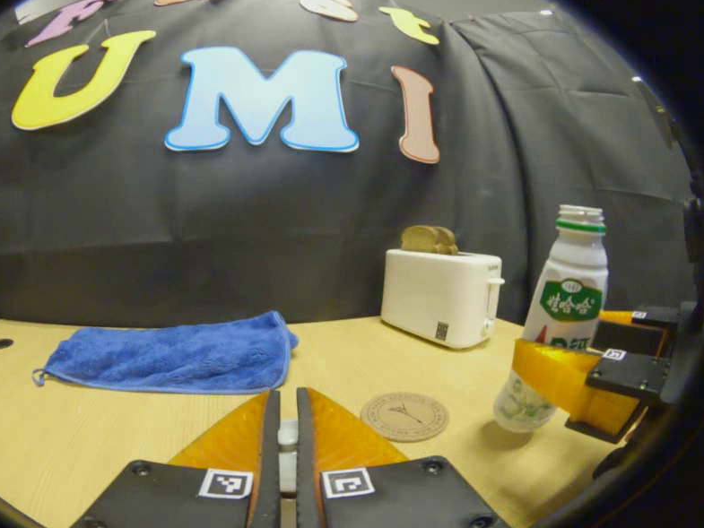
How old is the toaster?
Can't tell from the photo.
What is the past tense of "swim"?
The past tense of "swim" is "swam".
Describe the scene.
A light wooden table holds a blue cloth, a white toaster with bread in it, a coaster and a white bottle with a green label. Gripper fingers with orange parts reach in from the bottom, and another gripper is by the bottle on the right. Colorful cut-out letters hang on a black cloth backdrop.
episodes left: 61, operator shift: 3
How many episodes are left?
There are 61 episodes left.
Estimate how far the white toaster near (441, 297) lies from the blue towel near (174, 353) in the physical scene. [metres] Reply in plain English.
The distance of the blue towel near (174, 353) from the white toaster near (441, 297) is about 0.43 m.
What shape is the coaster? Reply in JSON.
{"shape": "round"}
In this picture, how far from the camera is the spot at pixel (474, 367), in metres? Reply in plain English.
From the lens, the spot at pixel (474, 367) is about 0.39 m away.
